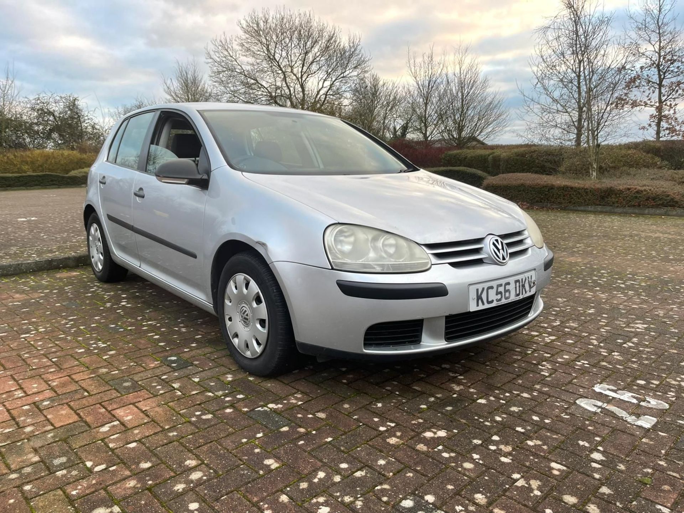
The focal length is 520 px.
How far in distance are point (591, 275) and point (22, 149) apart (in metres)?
30.0

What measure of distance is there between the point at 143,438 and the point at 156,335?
142cm

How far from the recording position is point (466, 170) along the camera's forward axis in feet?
60.5

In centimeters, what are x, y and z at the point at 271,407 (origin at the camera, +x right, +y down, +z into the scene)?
(-36, 77, 264)

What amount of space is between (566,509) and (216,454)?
140cm

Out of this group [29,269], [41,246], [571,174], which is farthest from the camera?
[571,174]

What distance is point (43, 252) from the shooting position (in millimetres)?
6465

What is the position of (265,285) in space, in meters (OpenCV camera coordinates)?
(-0.40, 0.16, 2.75)

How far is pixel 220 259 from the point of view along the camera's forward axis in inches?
124

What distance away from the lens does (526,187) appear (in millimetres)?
14164

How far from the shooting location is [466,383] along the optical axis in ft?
9.66

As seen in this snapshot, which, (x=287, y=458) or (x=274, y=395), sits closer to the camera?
(x=287, y=458)

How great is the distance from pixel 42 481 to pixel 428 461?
1.55 metres

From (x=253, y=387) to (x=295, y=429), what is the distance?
519 millimetres

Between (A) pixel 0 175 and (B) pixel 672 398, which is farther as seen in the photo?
(A) pixel 0 175

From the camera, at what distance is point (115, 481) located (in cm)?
204

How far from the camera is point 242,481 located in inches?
80.5

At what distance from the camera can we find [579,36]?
15.2 m

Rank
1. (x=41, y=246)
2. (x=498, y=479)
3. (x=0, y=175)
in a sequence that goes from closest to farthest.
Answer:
1. (x=498, y=479)
2. (x=41, y=246)
3. (x=0, y=175)

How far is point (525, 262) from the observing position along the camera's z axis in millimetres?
2979

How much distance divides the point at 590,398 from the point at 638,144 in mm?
18750

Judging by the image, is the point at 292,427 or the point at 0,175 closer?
the point at 292,427

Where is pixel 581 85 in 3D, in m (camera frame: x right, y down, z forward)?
(7.11, -5.08, 15.45)
